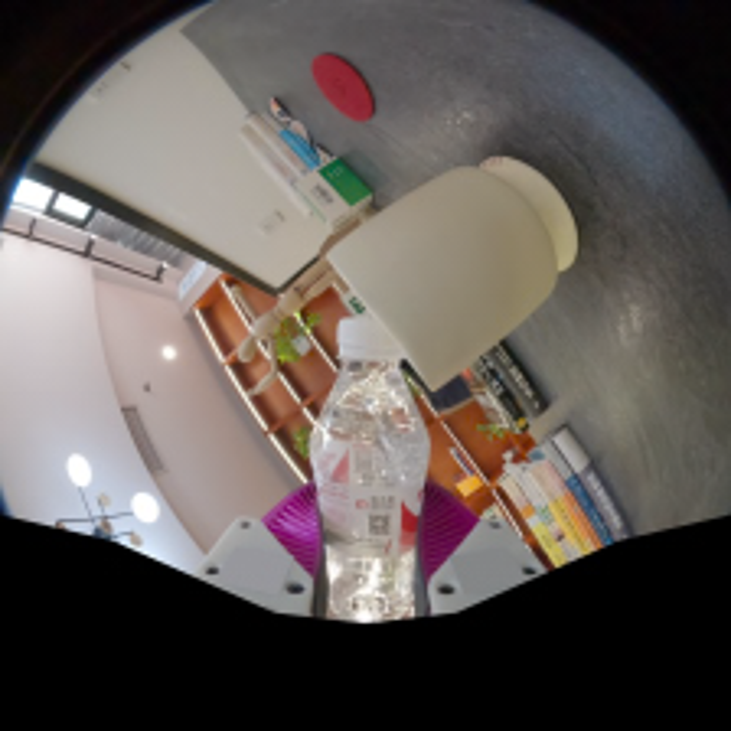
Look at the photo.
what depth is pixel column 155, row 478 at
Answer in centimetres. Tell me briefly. Seen from the camera, pixel column 155, row 478 lies at a depth of 127.3 centimetres.
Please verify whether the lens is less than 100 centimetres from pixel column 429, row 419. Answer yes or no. No
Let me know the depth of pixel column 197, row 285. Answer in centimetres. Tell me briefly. From the lens, pixel column 197, row 285 is about 254.3 centimetres away.
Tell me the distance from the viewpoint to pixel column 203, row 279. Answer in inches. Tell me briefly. The camera sees pixel column 203, row 279 at a depth of 99.4 inches.
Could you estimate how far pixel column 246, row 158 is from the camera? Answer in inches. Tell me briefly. The camera sees pixel column 246, row 158 at a depth of 23.4 inches.
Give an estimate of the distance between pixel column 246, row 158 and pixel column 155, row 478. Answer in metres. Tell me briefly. Measured in 3D, the distance from pixel column 246, row 158 to pixel column 155, row 478 is 1.740 metres.
